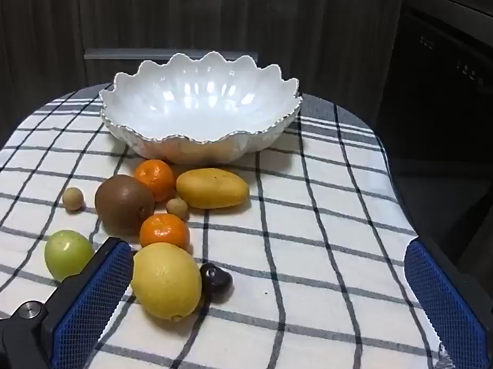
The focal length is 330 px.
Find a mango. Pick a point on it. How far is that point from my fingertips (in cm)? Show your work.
Where the fingertips would meet: at (270, 234), depth: about 12.9 cm
Mango: at (205, 189), depth: about 33.0 cm
Forward = object depth - fingertip depth = 33.0 - 12.9 = 20.1 cm
Right of the fingertips: about -6.5 cm
Down from the fingertips: about 1.0 cm
Total distance = sqrt(forward^2 + right^2 + down^2) = sqrt(20.1^2 + (-6.5)^2 + 1.0^2) = 21.1 cm
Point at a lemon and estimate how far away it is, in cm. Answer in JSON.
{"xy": [166, 278], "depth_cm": 21.1}
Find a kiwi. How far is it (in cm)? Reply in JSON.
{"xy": [122, 200], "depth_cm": 28.1}
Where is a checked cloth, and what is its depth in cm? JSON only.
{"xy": [321, 364], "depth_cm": 20.4}
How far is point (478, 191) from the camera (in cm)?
48.4
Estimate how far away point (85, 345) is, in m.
0.067
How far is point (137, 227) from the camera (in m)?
0.287
